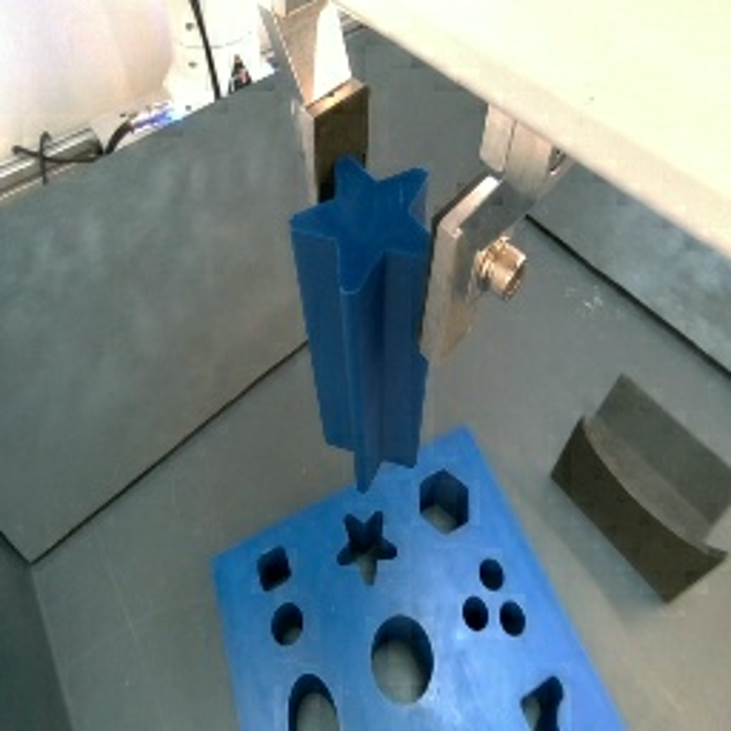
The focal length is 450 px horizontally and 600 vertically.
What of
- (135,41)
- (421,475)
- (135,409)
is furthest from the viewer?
(135,41)

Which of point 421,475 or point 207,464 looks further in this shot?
point 207,464

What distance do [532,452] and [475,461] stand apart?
96 millimetres

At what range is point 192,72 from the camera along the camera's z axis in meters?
0.558

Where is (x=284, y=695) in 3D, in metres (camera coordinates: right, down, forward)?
(-0.048, 0.163, 0.295)

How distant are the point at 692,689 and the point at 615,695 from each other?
0.197ft

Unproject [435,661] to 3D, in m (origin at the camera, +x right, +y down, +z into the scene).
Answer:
(0.054, 0.151, 0.305)

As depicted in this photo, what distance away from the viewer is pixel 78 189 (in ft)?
1.272

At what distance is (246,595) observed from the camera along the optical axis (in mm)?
326

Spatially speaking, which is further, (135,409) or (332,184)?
(135,409)

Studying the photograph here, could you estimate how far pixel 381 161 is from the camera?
53.2 cm

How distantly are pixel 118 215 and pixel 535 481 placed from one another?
0.430 meters

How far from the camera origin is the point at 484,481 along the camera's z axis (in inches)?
14.57

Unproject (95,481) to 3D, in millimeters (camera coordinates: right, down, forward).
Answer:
(-237, 77, 403)

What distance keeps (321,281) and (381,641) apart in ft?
0.902

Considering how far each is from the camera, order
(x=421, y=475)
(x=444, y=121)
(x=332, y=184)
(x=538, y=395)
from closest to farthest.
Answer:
1. (x=332, y=184)
2. (x=421, y=475)
3. (x=538, y=395)
4. (x=444, y=121)

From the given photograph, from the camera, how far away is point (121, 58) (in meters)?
0.825

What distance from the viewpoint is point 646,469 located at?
1.389ft

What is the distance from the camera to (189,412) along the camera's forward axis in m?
0.442

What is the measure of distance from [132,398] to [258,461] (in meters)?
0.124

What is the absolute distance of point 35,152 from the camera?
0.702 m

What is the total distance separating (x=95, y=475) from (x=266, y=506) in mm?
156

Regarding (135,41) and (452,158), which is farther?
(135,41)
